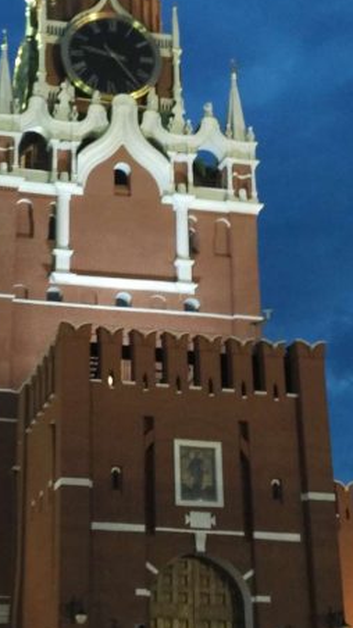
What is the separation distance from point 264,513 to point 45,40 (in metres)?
27.6

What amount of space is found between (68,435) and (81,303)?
1348cm

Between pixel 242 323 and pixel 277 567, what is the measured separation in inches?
609

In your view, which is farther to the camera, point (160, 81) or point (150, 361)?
point (160, 81)

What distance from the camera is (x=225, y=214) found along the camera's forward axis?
5819 cm

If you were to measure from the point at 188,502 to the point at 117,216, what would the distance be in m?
17.5

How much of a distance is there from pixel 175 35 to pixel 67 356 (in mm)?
26615

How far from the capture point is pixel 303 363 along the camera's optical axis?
44.7 m

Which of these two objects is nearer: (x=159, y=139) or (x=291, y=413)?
(x=291, y=413)

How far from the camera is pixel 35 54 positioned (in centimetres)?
6333

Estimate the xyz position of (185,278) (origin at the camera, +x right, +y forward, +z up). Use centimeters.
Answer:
(36, 5576, 143)

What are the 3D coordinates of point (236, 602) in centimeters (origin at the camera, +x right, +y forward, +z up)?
(176, 4214, -850)

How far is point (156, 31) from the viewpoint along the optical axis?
65.6m

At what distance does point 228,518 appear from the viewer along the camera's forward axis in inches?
1666

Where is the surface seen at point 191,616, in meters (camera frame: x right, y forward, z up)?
(0.40, 41.52, -8.79)

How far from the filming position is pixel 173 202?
5733cm

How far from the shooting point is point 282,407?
4414 centimetres

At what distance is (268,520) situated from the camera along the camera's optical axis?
4261 cm

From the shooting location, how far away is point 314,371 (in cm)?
4478

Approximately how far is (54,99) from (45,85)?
2.46ft

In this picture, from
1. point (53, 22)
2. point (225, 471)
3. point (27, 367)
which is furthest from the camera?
point (53, 22)

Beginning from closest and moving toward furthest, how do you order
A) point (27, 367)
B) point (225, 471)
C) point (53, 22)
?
point (225, 471) < point (27, 367) < point (53, 22)
